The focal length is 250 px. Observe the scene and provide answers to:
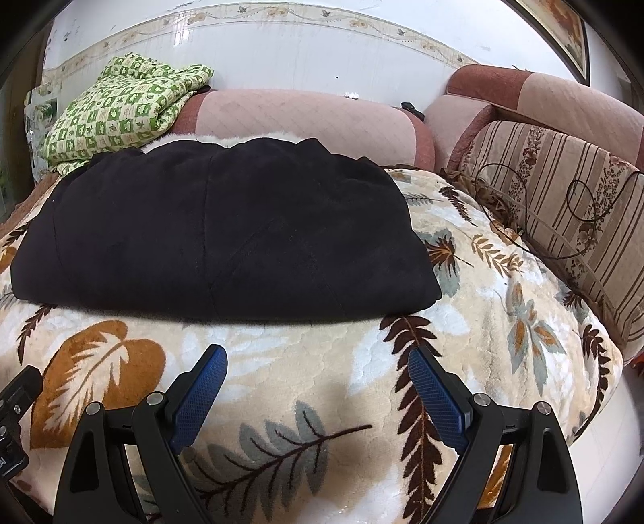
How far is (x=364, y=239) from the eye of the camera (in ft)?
0.644

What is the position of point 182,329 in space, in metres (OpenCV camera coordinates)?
(-0.110, 0.042, 0.178)

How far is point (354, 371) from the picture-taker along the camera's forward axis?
172mm

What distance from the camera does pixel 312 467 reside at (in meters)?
0.114

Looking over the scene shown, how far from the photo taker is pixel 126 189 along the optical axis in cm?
15.4

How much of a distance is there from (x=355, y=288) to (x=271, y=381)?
9.2 centimetres

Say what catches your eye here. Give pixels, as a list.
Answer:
- striped cushion [560, 202]

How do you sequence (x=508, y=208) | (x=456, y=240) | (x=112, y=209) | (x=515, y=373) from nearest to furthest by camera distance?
(x=112, y=209), (x=515, y=373), (x=456, y=240), (x=508, y=208)

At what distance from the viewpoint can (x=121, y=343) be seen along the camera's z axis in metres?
0.150

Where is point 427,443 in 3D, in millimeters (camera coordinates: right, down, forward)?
(74, 112, 129)

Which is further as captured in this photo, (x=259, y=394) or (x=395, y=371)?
(x=395, y=371)

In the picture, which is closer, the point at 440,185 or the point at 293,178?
the point at 293,178

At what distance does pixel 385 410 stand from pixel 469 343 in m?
0.117

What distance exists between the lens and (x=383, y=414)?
0.478 feet

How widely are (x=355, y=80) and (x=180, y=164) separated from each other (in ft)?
2.762

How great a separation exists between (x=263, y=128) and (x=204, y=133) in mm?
157

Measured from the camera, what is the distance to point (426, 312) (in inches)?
9.02

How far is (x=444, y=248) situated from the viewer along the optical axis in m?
0.322
